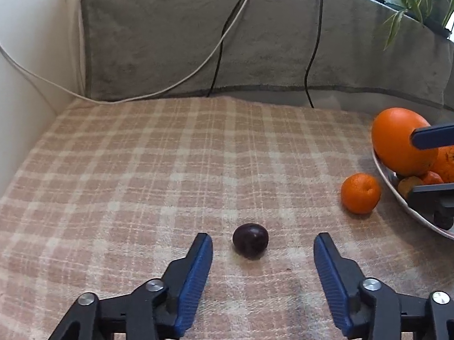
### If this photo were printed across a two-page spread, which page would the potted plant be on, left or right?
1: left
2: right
2

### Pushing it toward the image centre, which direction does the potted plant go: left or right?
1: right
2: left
2

